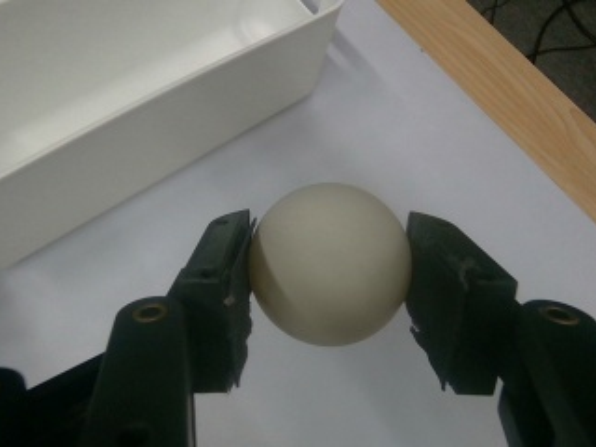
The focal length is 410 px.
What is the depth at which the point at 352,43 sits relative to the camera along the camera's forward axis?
0.339 metres

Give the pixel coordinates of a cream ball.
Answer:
(330, 263)

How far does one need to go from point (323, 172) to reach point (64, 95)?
0.191 metres

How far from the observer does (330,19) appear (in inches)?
9.19

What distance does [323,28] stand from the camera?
0.238 m

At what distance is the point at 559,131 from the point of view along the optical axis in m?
0.358

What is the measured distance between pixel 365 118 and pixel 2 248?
0.259 metres

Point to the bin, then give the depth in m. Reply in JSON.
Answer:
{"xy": [62, 112], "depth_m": 0.286}

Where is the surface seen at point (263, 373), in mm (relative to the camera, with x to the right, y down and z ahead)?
(-22, 94, 254)

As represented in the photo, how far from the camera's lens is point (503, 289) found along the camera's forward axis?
0.070 m

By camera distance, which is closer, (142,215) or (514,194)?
(142,215)

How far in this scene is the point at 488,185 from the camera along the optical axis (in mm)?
313

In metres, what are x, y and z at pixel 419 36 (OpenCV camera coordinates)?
(0.111, -0.170, 0.369)

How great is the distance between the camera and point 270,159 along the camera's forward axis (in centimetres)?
29.9

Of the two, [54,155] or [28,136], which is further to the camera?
[28,136]

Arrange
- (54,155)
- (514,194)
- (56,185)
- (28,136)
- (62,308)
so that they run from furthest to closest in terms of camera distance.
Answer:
(514,194), (28,136), (62,308), (56,185), (54,155)

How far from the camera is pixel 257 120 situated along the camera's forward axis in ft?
0.956

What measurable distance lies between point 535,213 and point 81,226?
329 mm

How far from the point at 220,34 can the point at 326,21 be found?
123 millimetres
